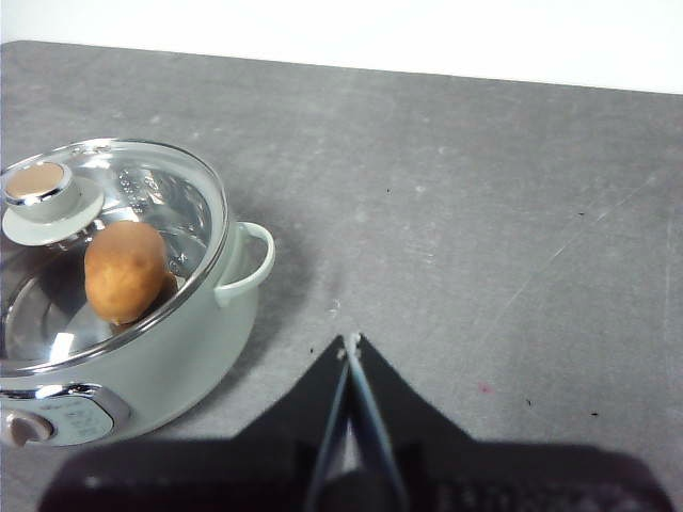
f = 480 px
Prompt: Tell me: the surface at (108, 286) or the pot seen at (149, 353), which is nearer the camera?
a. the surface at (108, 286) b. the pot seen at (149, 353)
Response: b

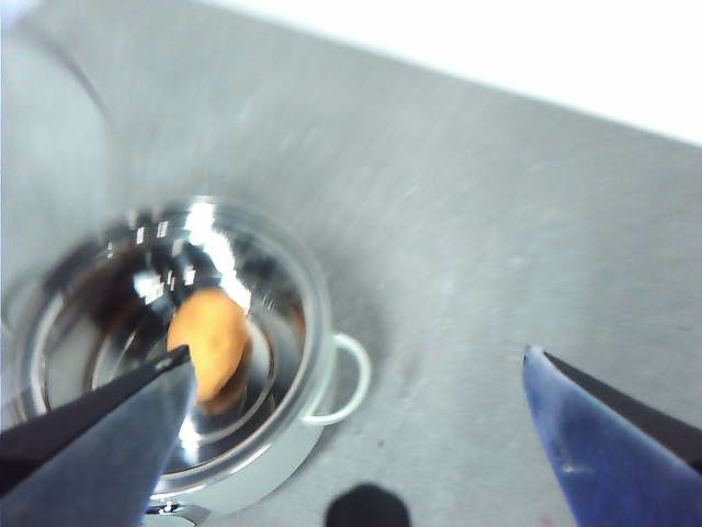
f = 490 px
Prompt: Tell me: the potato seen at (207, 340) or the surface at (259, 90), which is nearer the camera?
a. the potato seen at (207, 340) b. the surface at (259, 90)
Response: a

